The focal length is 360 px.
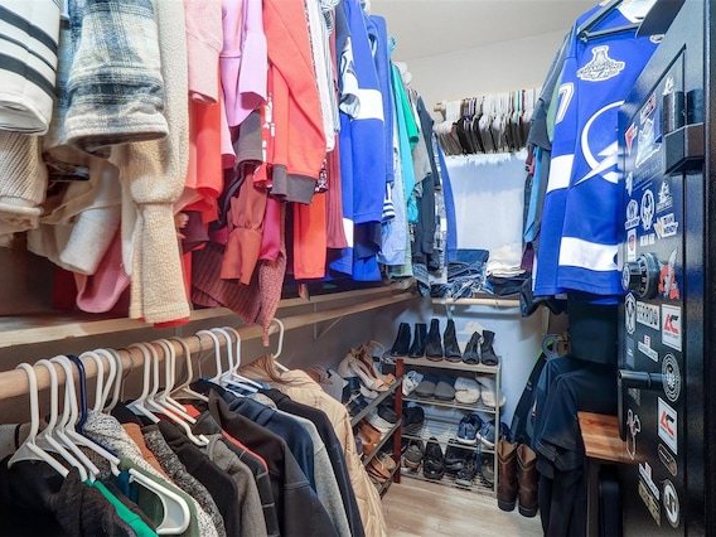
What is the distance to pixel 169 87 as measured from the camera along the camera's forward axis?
43cm

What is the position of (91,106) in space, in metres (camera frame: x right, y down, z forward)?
(-0.26, -0.16, 0.36)

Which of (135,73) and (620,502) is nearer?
(135,73)

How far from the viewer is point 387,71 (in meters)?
1.03

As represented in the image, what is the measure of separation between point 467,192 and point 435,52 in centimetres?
87

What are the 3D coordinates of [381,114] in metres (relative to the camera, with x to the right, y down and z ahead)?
(0.06, -0.38, 0.88)

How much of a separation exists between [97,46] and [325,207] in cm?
50

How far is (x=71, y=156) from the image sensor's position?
0.47 metres

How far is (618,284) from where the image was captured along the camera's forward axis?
28.5 inches

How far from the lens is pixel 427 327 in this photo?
2.26 meters

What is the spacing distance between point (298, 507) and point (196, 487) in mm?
175

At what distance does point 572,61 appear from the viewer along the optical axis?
32.7 inches

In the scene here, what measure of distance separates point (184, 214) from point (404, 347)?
1.68 m

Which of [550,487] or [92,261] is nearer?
[92,261]

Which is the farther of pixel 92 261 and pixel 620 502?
pixel 620 502

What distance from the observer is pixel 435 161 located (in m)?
1.57

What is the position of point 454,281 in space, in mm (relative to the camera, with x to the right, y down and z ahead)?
(544, 74, 1979)

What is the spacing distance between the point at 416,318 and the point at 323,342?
0.78 meters

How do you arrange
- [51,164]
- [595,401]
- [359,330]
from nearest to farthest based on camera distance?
1. [51,164]
2. [595,401]
3. [359,330]

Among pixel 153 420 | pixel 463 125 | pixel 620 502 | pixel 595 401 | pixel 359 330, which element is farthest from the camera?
pixel 359 330

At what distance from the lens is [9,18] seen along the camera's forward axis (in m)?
0.35

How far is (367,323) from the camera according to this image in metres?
2.34

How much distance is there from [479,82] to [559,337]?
4.95 feet
